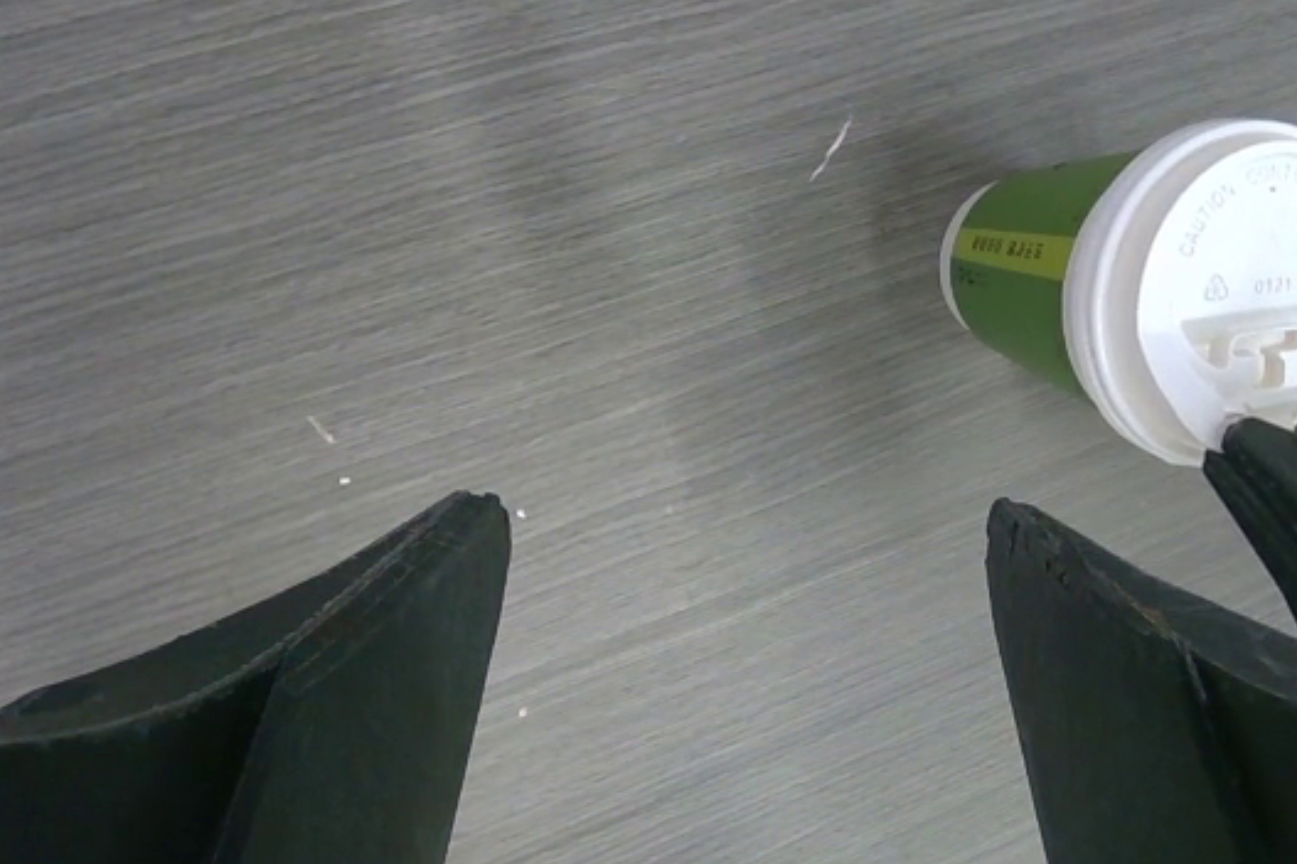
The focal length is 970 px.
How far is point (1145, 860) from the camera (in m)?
0.089
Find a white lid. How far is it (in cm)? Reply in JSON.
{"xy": [1236, 284], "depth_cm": 23.9}
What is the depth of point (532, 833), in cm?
34.7
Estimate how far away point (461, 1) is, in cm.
28.3
